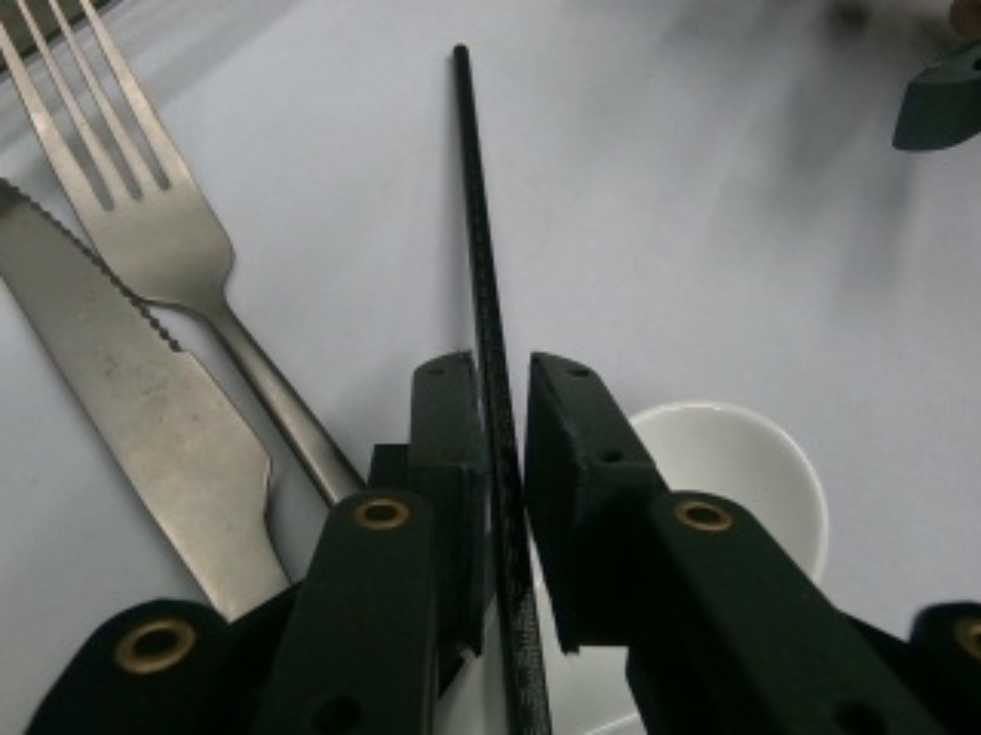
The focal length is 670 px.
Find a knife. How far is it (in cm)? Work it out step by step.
Position in the image: (121, 375)
Opposite edges: (69, 388), (158, 328)
Span in pixels = sqrt((158 - 69)^2 + (388 - 328)^2) = 107 px
True span: about 1.8 cm
Depth = focal length * true span / span in pixels = 670 * 1.8 / 107 = 11.3 cm
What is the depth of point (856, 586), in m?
0.131
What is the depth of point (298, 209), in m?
0.145
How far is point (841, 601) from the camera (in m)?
0.129
